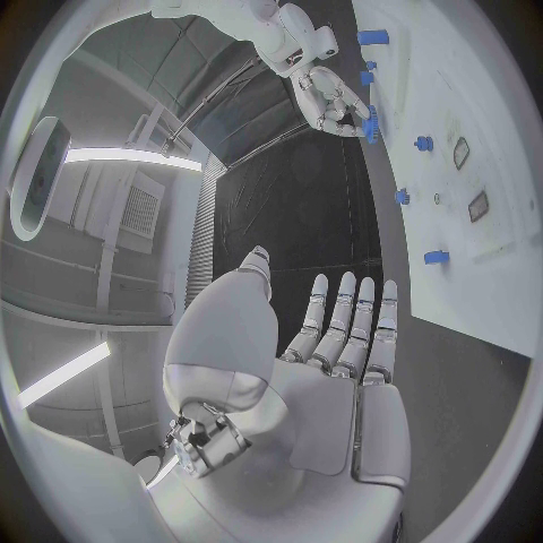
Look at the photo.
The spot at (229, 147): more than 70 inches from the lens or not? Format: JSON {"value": false}
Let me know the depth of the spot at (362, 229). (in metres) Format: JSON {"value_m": 0.636}
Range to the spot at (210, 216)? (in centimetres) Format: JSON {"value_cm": 152.8}
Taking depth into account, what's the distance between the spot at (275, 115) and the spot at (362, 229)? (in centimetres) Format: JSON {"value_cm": 93.5}
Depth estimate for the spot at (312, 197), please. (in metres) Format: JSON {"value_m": 0.817}
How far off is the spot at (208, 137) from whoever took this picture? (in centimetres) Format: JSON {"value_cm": 108.8}
